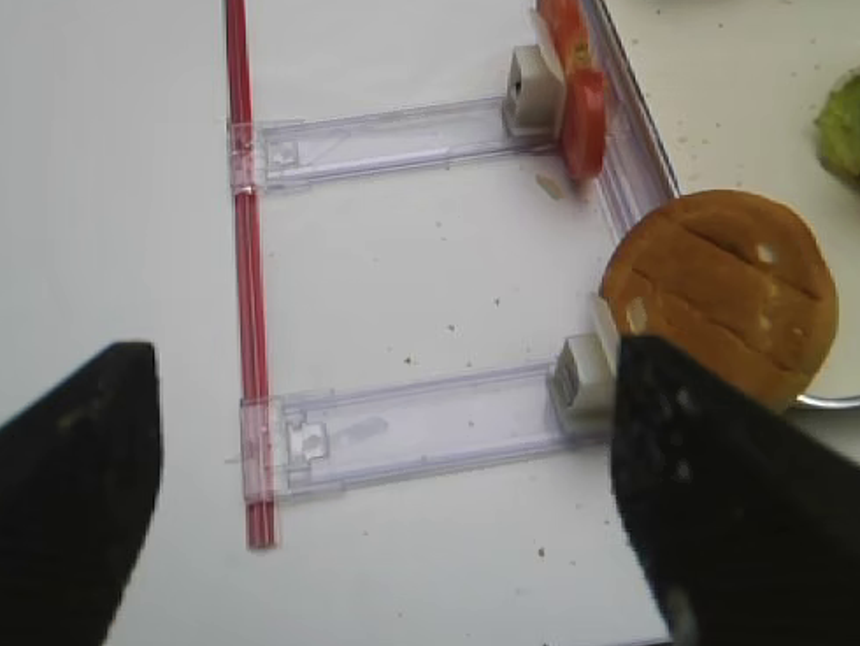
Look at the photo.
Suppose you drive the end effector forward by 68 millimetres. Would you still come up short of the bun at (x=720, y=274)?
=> yes
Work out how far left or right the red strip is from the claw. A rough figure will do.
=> left by 57 millimetres
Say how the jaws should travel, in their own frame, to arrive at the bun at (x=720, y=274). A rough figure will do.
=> right by 120 millimetres, down by 65 millimetres, forward by 170 millimetres
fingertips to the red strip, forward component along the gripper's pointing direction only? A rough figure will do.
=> approx. 244 millimetres
